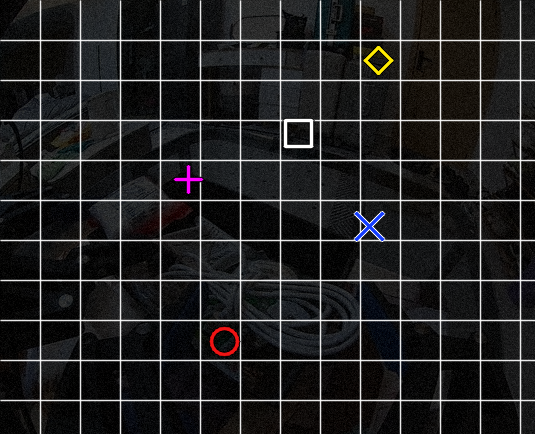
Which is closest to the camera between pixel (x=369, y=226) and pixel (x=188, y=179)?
pixel (x=188, y=179)
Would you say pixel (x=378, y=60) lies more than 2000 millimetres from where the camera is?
no
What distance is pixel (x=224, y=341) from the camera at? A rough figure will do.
129 millimetres
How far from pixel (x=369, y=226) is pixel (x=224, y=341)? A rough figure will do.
274 millimetres
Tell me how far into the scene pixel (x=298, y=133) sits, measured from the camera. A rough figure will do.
1780 millimetres
